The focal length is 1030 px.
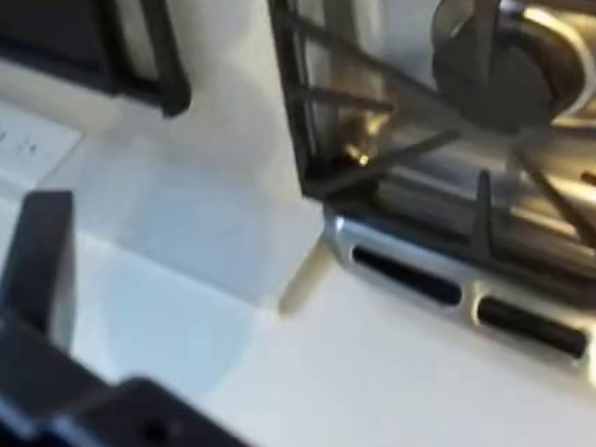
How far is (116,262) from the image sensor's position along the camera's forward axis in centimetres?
93.2

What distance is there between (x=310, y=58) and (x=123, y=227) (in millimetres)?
290

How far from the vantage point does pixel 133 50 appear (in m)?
0.871

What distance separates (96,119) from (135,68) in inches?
5.21

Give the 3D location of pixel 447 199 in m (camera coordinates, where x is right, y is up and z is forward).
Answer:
(0.109, 0.019, 0.801)

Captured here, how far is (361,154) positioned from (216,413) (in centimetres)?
23.3

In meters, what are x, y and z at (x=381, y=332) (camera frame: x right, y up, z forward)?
(0.064, -0.086, 0.865)

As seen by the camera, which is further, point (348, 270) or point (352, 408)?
point (348, 270)

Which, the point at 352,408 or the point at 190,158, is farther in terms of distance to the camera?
the point at 190,158

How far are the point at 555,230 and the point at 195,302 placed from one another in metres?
0.305

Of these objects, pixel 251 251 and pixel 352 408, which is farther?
pixel 251 251

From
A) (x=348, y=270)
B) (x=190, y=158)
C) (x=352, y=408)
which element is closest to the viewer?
(x=352, y=408)

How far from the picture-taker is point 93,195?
3.182 ft

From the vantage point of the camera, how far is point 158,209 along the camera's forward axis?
951 millimetres

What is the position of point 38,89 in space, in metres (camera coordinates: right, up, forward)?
(-0.260, 0.133, 1.007)

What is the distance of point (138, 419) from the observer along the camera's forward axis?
0.312ft

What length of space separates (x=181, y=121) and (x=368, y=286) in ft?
0.720

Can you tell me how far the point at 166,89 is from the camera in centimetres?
86.5

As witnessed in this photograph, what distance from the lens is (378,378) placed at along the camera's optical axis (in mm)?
840

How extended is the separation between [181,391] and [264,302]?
0.333ft

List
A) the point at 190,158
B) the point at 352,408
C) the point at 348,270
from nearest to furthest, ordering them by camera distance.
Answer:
the point at 352,408 → the point at 348,270 → the point at 190,158

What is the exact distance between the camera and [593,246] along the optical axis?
0.741m

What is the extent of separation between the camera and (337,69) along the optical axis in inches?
29.34
